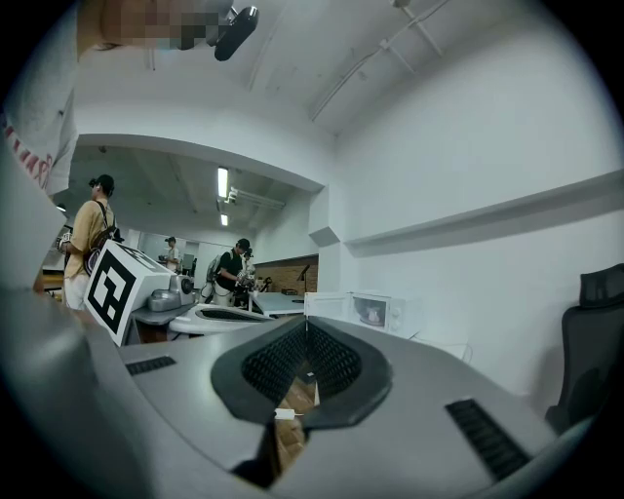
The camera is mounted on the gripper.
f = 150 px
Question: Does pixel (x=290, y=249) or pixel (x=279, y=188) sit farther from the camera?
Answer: pixel (x=279, y=188)

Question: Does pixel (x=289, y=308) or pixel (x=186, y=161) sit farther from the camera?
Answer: pixel (x=186, y=161)

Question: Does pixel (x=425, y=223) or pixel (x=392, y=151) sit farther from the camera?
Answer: pixel (x=392, y=151)

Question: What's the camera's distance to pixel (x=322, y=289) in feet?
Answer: 5.4

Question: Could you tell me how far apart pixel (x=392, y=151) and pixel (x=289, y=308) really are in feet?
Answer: 6.3

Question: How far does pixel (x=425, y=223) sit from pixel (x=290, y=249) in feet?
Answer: 7.8

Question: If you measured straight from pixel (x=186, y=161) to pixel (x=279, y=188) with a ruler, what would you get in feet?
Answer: 8.2

